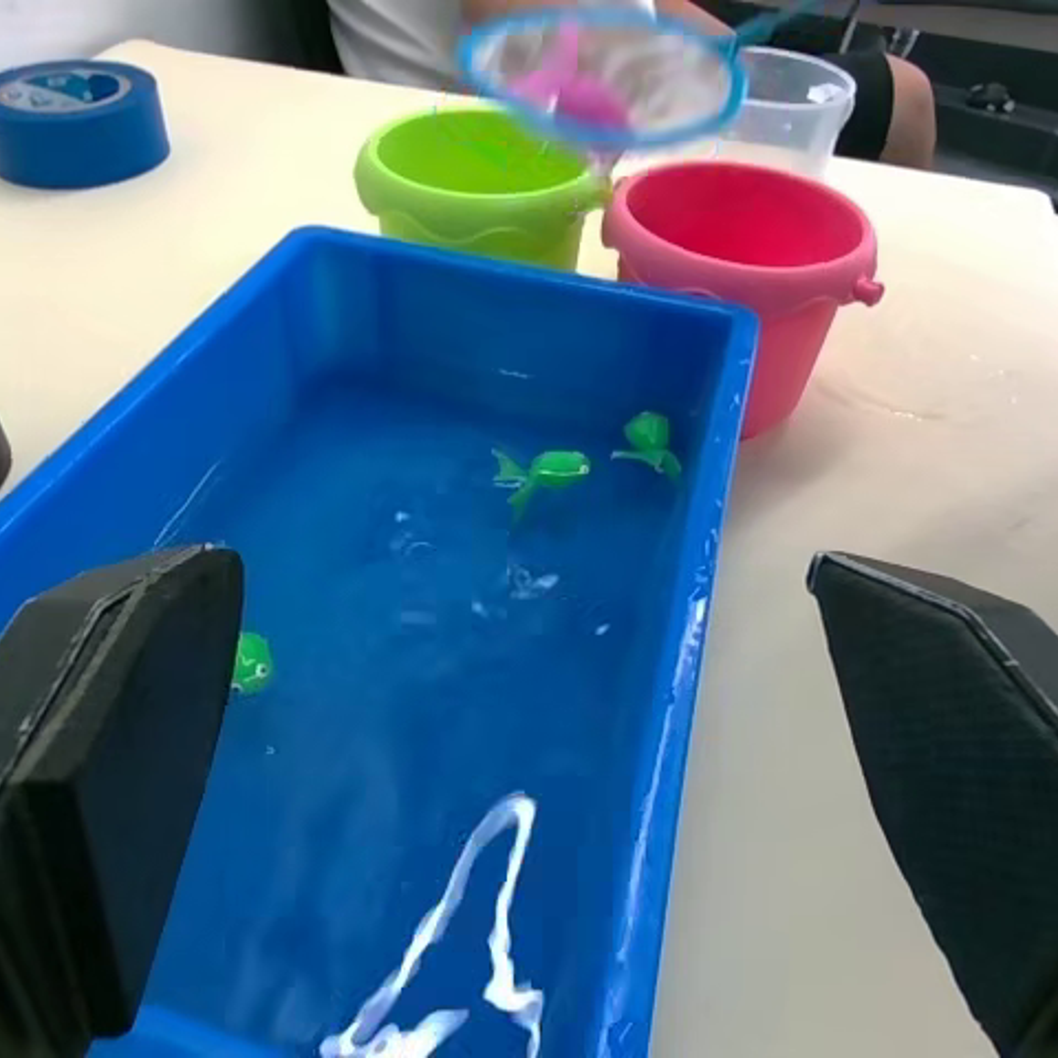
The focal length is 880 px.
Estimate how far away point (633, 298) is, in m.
0.314
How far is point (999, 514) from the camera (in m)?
0.357
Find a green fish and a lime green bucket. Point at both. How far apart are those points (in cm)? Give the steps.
Green fish: pixel (554, 468), depth ≈ 33.1 cm
Lime green bucket: pixel (510, 210), depth ≈ 34.6 cm
Difference in the image plane ≈ 10.5 cm
Depth difference = 34.6 - 33.1 = 1.5 cm
Total distance = √(difference in the image plane² + depth difference²) = √(10.5² + 1.5²) = 10.6 cm
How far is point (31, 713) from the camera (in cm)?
6.0
